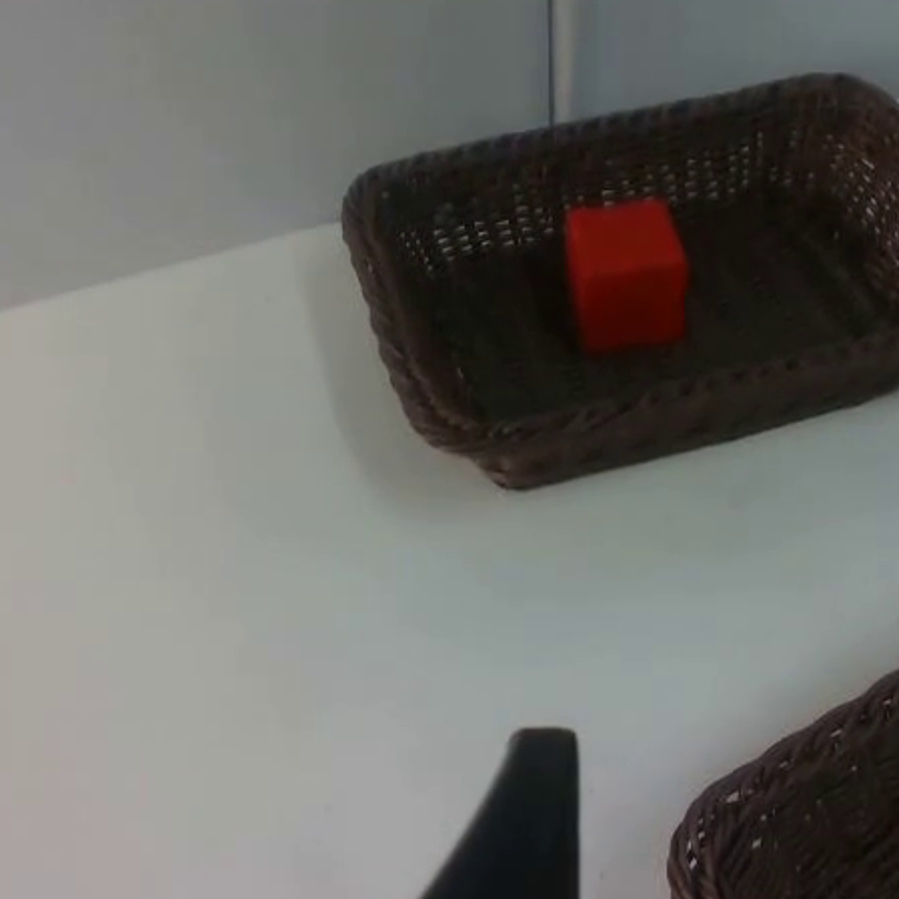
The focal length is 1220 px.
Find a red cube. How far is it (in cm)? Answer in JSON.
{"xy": [625, 257], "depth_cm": 56.8}
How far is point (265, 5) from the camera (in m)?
0.578
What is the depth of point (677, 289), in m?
0.576
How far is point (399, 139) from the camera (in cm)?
66.3
